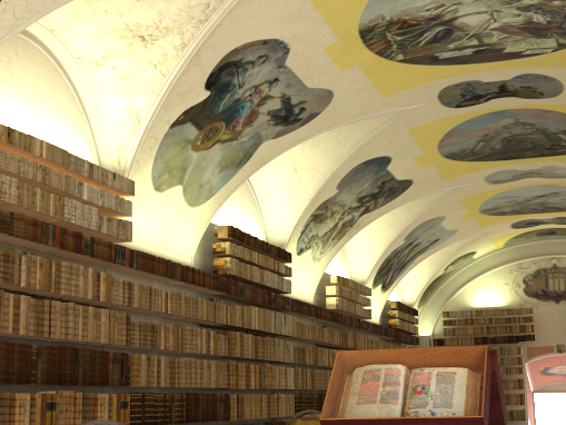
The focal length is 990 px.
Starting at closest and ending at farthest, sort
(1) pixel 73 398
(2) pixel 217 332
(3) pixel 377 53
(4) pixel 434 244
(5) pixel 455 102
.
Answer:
1. (1) pixel 73 398
2. (3) pixel 377 53
3. (2) pixel 217 332
4. (5) pixel 455 102
5. (4) pixel 434 244

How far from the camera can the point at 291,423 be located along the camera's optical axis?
15084mm

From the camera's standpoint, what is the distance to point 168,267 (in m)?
15.6

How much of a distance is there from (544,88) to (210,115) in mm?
7143

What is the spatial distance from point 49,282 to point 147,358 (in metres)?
2.91

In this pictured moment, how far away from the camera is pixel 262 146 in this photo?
18050mm

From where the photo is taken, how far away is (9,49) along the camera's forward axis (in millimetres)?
12938

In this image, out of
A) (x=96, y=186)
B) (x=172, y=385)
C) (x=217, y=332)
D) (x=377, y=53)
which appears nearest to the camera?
(x=96, y=186)

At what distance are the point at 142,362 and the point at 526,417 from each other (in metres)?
24.9

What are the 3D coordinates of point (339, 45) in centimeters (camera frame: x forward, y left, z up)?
(1584, -92, 270)

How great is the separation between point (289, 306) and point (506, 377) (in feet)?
60.2

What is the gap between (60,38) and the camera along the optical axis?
1372 cm

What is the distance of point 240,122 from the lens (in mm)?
16744

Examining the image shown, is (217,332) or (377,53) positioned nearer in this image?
(377,53)

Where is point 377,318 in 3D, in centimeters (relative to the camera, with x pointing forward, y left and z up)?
(3260, -313, -351)

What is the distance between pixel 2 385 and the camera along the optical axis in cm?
1228

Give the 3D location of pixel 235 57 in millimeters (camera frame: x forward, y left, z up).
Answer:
(14777, 717, 2331)

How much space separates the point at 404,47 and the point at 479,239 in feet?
64.6

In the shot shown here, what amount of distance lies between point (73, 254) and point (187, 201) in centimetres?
427

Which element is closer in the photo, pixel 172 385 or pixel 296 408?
pixel 172 385

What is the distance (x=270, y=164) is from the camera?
21192 millimetres

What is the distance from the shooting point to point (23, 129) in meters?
13.1

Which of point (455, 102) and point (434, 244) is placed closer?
point (455, 102)
